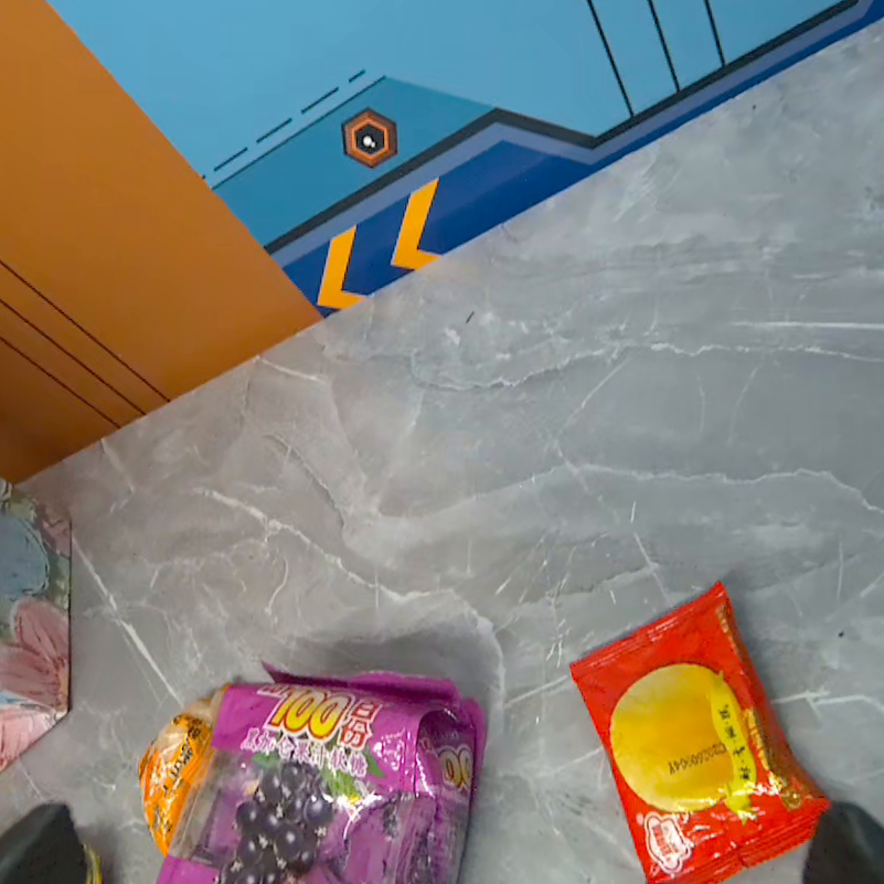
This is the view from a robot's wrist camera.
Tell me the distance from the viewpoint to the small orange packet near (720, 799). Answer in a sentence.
Judging by eye, the small orange packet near (720, 799) is 307 mm from the camera.
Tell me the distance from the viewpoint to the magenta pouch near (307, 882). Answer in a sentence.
The estimated depth of the magenta pouch near (307, 882) from the camera is 342 mm.
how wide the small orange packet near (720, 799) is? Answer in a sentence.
A gripper closing on the small orange packet near (720, 799) needs an opening of about 74 mm.
